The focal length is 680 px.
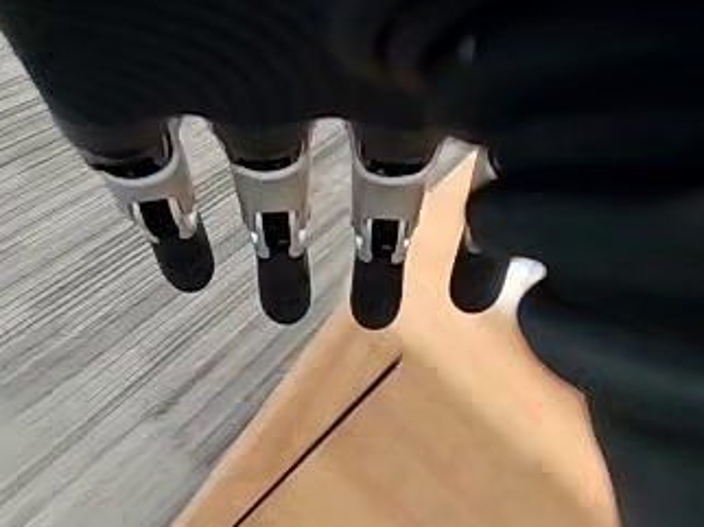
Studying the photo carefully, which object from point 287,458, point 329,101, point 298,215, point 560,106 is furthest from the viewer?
point 287,458

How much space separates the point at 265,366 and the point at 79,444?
9.00 inches

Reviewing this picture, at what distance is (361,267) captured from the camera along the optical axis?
6.48 inches

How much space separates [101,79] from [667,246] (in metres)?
0.055

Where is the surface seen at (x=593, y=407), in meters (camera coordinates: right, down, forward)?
(0.023, 0.014, 0.064)

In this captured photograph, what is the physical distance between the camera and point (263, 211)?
0.145m

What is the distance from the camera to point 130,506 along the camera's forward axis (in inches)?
23.08

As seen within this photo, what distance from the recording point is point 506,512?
0.324 metres

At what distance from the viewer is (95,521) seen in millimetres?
563

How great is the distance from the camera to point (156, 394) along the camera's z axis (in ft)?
2.218

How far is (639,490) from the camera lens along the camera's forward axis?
0.063 m

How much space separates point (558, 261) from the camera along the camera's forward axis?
62mm

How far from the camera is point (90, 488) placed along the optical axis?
0.581 meters

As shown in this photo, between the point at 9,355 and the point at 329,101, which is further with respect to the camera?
the point at 9,355

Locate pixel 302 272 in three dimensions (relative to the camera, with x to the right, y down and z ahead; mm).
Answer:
(-12, 3, 180)

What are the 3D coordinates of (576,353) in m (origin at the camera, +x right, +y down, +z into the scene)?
(0.021, 0.008, 0.063)

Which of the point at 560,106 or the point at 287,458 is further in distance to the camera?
the point at 287,458

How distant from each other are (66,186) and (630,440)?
82.3 centimetres

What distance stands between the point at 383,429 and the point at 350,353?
0.151 ft

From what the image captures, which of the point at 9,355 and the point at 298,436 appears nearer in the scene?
the point at 298,436

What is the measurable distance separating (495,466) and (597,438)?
0.867 ft

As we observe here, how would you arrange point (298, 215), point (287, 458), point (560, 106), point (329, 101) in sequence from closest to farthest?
point (560, 106) → point (329, 101) → point (298, 215) → point (287, 458)
